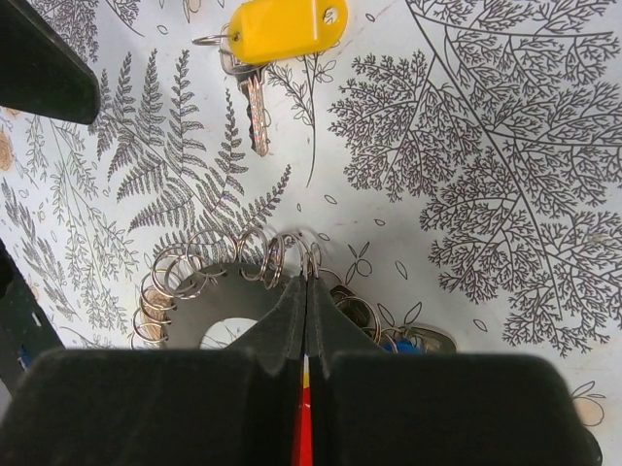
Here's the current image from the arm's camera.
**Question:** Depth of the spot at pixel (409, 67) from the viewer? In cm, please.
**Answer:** 13 cm or so.

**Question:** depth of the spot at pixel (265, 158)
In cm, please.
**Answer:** Estimated at 16 cm.

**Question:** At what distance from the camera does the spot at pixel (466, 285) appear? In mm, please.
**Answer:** About 132 mm from the camera.

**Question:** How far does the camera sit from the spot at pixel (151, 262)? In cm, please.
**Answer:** That's 21 cm.

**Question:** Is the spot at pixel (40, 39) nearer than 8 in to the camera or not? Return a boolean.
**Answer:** True

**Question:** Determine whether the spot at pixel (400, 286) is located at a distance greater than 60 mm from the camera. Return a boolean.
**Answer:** True

